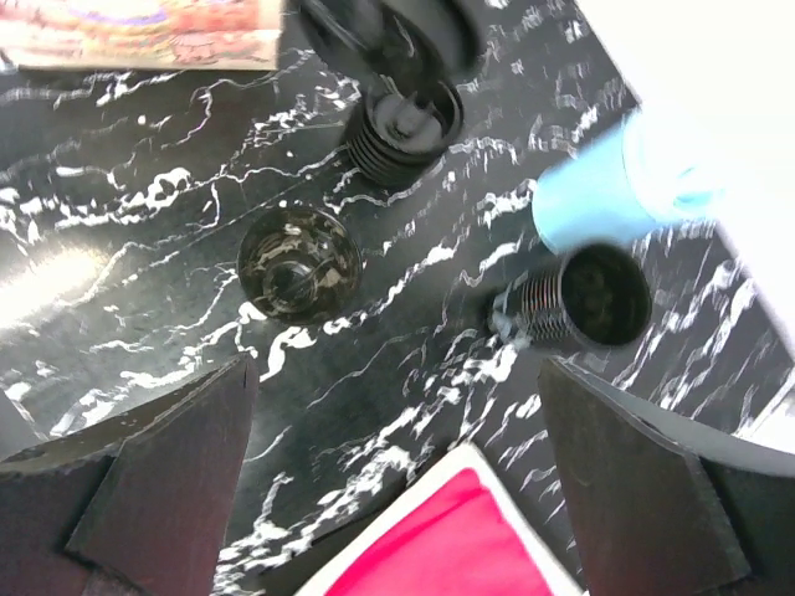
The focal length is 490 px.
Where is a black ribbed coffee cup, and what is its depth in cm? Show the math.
Pixel: (584, 301)
Opposite edges: (491, 312), (648, 289)
Apparent span = √((648 - 491)² + (312 - 289)²) = 159 px
True span ≈ 13.5 cm
Distance = focal length · true span / apparent span = 490 · 13.5 / 159 = 41.6 cm
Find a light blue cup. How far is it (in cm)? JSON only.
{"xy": [644, 179], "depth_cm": 38.8}
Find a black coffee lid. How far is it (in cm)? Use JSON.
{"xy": [401, 40], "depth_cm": 17.8}
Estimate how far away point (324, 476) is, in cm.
42.1
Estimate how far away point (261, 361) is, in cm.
41.8
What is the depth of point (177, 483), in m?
0.10
